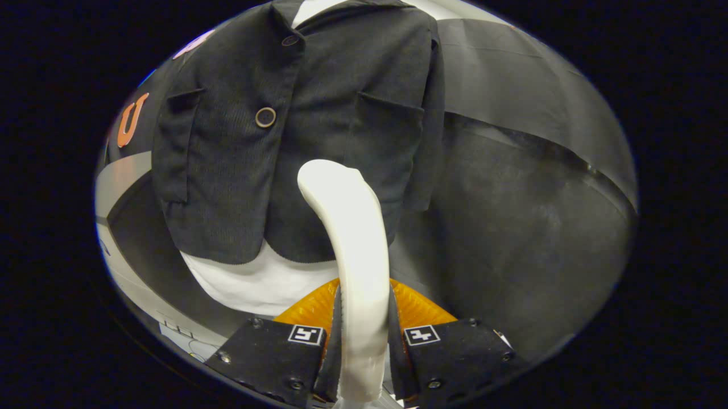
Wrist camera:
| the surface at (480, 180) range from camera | 390 millimetres. |
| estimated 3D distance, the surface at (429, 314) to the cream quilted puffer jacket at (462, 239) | Not visible. |
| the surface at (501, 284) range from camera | 336 millimetres. |
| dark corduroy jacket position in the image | (296, 130) |
